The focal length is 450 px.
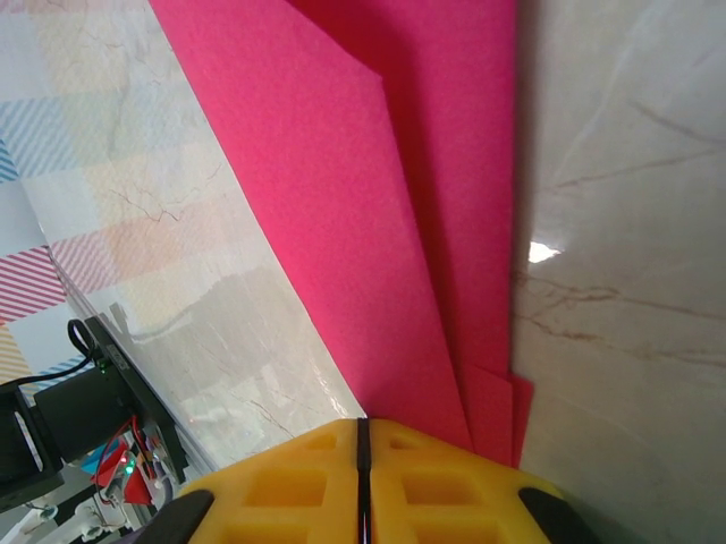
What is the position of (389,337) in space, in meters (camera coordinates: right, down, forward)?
(0.006, 0.011, 0.077)

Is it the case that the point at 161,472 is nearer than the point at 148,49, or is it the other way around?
the point at 148,49

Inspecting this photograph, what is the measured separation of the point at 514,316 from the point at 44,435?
1.272 feet

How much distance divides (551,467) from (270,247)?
69 millimetres

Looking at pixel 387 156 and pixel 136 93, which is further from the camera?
pixel 136 93

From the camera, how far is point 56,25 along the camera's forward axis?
0.537ft

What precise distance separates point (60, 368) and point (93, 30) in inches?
25.00

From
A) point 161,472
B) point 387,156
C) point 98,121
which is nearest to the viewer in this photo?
point 387,156

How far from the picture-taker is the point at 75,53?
0.159 metres

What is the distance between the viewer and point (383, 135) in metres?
0.061

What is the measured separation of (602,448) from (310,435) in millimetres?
47

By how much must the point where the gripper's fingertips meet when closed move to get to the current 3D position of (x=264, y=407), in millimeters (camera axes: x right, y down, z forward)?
(-32, 9, 54)

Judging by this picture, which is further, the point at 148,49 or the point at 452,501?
the point at 148,49

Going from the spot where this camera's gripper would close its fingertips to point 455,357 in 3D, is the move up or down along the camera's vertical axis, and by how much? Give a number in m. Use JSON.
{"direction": "up", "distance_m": 0.022}

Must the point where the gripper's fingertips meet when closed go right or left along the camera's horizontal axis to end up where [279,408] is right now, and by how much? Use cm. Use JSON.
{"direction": "left", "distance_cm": 2.5}

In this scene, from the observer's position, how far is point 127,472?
1.282 ft

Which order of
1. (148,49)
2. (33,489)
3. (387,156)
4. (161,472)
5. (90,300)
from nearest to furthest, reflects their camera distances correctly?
(387,156), (148,49), (33,489), (161,472), (90,300)

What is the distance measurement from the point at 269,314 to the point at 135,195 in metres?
0.090

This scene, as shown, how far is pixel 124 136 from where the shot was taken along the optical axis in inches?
5.98

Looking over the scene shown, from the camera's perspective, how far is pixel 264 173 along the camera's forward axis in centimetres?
8.5

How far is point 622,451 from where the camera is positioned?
0.173 ft

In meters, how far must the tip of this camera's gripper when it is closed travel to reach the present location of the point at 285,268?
0.040

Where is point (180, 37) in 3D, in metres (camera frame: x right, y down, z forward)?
(-0.035, -0.047, 0.088)

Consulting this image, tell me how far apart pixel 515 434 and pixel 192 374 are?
0.581ft

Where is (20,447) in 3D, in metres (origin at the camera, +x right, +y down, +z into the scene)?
(-0.240, 0.124, 0.314)

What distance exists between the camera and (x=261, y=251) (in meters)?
0.105

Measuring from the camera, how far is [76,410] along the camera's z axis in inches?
13.46
